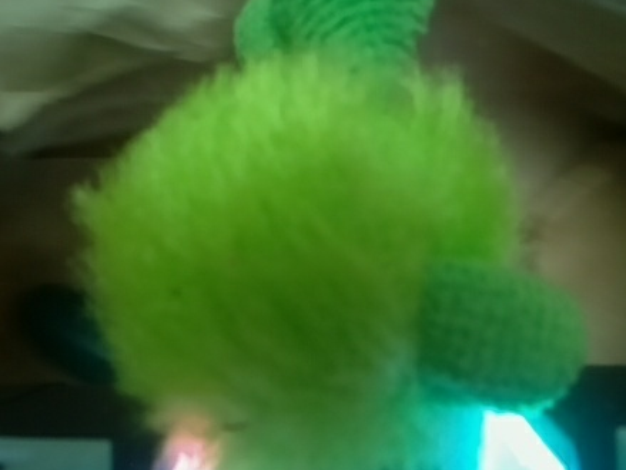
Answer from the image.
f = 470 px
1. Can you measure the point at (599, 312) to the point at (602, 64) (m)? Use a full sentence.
distance from the point at (599, 312) to the point at (602, 64) is roughly 0.103 m
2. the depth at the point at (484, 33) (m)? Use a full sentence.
The camera is separated from the point at (484, 33) by 0.141 m.
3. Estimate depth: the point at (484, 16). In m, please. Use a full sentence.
From where the picture was taken, the point at (484, 16) is about 0.129 m away.
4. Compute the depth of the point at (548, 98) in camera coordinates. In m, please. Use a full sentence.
Measured from the camera, the point at (548, 98) is 0.170 m away.
